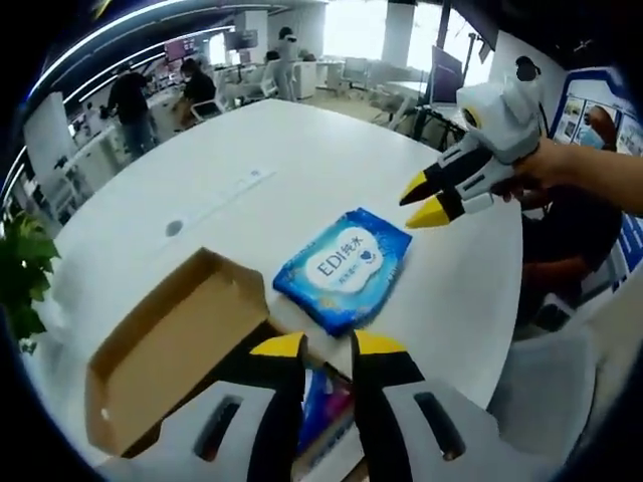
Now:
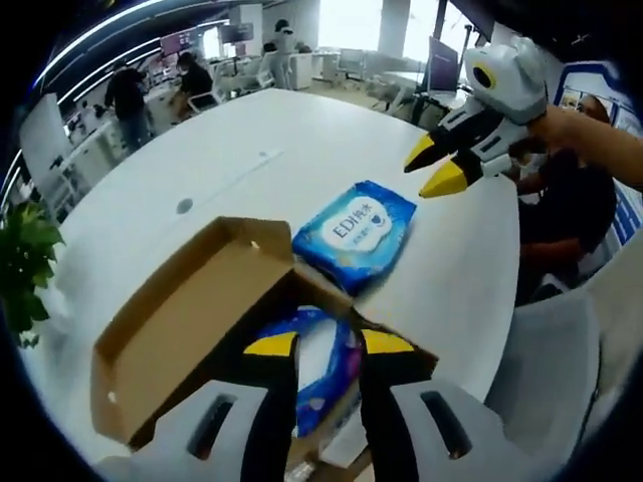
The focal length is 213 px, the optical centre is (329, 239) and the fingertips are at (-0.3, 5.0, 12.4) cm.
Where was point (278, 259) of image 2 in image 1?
[255, 305]
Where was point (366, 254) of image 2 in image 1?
[352, 295]
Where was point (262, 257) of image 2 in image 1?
[241, 299]
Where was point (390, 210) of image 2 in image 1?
[382, 242]
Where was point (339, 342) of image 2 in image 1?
[314, 390]
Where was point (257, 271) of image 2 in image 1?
[236, 315]
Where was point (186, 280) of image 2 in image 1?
[177, 304]
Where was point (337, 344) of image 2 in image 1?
[313, 391]
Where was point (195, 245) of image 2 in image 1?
[181, 275]
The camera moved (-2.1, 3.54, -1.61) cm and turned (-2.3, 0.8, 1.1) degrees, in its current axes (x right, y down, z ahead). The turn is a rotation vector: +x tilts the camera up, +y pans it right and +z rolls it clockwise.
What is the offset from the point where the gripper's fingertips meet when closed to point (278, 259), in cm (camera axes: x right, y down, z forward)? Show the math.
Same point in image 1: (255, 305)
Lens distortion: too large to triangulate
Depth by eye: about 20.0 cm
Right of the camera = (x - centre x) * depth / focal length = (278 - 329) * 20.0 / 213 = -4.8 cm
Down from the camera = (y - centre y) * depth / focal length = (259 - 239) * 20.0 / 213 = 1.9 cm
Offset = (right, down, depth) - fingertips = (-4.8, 1.9, 20.0) - (-0.3, 5.0, 12.4) = (-4.5, -3.1, 7.6) cm
Between the fingers? no
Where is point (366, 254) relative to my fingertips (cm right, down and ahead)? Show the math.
Same point in image 1: (352, 295)
Lens distortion: small
With the camera's turn undone = (352, 295) rotated by (2.3, -0.8, -1.1) degrees = (350, 285)
Disparity in y = 285 - 254 = 31 px
Pixels from centre = 285 - 239 = 46 px
Depth = (focal length * move down - pixels from centre * move ahead) / disparity = (213 * 3.54 - 46 * (-1.61)) / 31 = (754.02 - (-74.06)) / 31 = 828.08 / 31 = 26.7 cm
Right of the camera = (x - centre x) * depth / focal length = (366 - 329) * 26.7 / 213 = 4.6 cm
Down from the camera = (y - centre y) * depth / focal length = (254 - 239) * 26.7 / 213 = 1.9 cm
Offset = (right, down, depth) - fingertips = (4.6, 1.9, 26.7) - (-0.3, 5.0, 12.4) = (4.9, -3.1, 14.3) cm
Between the fingers? no
